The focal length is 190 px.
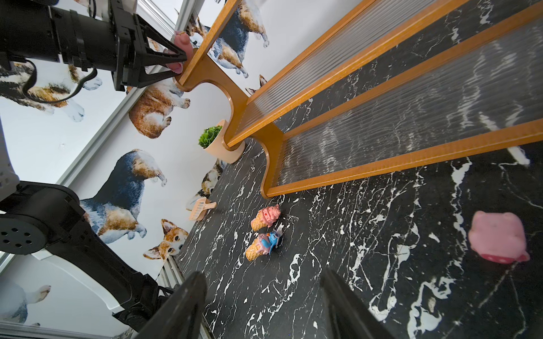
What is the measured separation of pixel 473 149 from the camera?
0.688ft

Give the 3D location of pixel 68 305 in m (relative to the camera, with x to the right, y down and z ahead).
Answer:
(-0.636, 0.406, 0.615)

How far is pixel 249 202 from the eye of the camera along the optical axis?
538 millimetres

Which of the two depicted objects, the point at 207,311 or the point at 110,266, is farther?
the point at 207,311

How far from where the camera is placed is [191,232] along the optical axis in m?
0.718

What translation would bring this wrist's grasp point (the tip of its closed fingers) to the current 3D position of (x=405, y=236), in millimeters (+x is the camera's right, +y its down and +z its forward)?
(174, 23, 137)

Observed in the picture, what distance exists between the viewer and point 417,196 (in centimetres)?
24.5

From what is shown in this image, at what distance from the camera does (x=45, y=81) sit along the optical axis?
566 mm

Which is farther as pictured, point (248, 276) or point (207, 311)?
point (207, 311)

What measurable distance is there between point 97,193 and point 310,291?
730 millimetres

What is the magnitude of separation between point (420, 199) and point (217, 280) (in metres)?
0.434

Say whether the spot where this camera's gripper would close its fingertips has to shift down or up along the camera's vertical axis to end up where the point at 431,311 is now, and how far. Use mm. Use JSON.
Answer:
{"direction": "down", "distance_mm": 78}

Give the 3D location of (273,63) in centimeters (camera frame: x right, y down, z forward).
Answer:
(3.6, -37.4, 70.5)

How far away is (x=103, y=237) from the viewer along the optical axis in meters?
0.649

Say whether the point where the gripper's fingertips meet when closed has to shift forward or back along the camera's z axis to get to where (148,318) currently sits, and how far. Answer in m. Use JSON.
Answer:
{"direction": "back", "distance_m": 0.031}

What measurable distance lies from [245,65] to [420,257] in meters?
0.788

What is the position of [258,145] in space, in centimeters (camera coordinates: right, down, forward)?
(-1.8, -8.8, 68.5)

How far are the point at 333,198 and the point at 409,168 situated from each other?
0.120 meters

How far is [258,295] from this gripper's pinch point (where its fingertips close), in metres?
0.302

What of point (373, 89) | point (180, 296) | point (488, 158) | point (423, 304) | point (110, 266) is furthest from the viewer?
point (373, 89)

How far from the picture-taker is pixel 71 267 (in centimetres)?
30.4

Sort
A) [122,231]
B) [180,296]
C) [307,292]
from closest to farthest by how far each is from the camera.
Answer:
[180,296], [307,292], [122,231]

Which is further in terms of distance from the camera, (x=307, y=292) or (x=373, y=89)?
(x=373, y=89)

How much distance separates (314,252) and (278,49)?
61.2cm

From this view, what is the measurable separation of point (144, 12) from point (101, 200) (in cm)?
65.7

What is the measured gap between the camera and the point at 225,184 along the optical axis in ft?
2.362

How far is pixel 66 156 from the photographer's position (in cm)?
59.2
